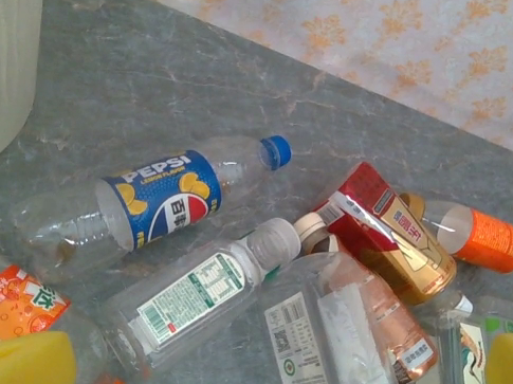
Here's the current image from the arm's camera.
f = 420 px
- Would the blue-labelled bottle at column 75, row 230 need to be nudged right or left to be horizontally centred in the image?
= right
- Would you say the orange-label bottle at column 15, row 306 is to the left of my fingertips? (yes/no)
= Yes
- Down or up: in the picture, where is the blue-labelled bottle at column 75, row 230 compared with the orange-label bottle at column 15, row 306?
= up
